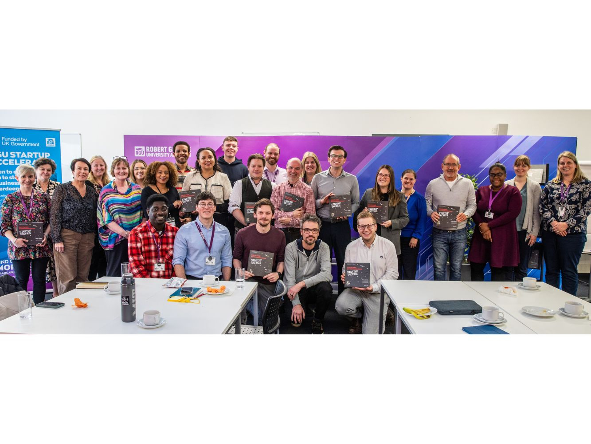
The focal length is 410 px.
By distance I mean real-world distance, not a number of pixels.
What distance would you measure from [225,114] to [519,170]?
5.14 metres

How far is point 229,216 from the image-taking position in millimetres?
4617

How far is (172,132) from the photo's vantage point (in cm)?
780

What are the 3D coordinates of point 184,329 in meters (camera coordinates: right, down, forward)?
(-0.62, 0.60, 2.26)

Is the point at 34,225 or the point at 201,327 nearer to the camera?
the point at 201,327

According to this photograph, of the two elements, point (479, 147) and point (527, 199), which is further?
point (479, 147)

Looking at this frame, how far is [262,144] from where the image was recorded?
5.47 meters

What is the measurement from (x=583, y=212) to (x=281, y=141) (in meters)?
3.56

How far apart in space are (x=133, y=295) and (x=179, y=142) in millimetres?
2822

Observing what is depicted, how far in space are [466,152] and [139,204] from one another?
4185 mm

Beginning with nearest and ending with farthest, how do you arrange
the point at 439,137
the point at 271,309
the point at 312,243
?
the point at 271,309, the point at 312,243, the point at 439,137

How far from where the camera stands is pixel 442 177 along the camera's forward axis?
4684 mm

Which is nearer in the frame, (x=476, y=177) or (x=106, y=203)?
(x=106, y=203)

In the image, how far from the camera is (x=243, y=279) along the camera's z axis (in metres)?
3.04

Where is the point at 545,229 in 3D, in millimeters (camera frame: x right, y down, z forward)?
(2755, 85, 4480)

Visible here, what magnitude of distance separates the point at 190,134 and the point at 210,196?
4.61 meters

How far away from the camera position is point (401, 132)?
7684mm

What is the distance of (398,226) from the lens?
446cm

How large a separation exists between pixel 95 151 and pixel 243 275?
617 centimetres

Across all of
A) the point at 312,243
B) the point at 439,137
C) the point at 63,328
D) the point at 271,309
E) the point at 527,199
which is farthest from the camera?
the point at 439,137

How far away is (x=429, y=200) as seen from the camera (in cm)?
474

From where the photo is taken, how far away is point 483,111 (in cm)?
765

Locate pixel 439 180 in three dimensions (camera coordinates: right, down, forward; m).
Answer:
(1.66, -0.47, 4.67)
